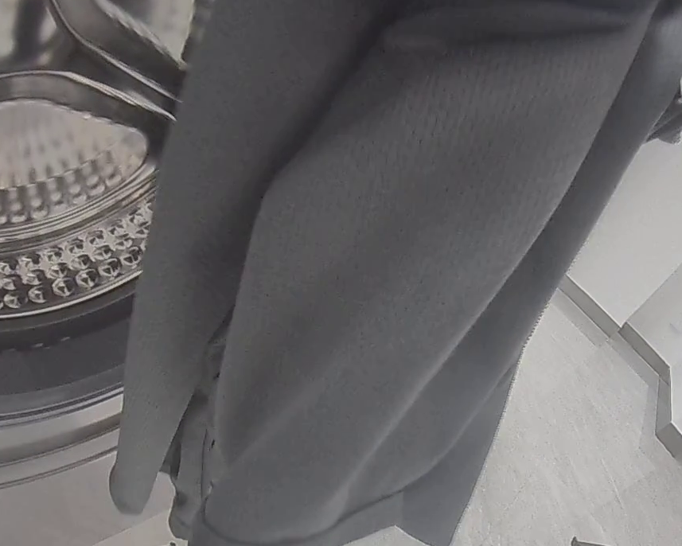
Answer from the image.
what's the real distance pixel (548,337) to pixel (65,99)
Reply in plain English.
The distance is about 172.0 centimeters.
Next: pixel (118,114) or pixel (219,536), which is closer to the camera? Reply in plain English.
Pretty sure it's pixel (219,536).
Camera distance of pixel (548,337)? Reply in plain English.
Around 158.3 centimeters.
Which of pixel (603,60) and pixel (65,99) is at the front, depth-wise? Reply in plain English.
Pixel (603,60).
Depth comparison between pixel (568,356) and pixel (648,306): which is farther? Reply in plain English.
Pixel (648,306) sits farther back.
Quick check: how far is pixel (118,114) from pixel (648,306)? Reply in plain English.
Best guess: 259.5 centimeters.
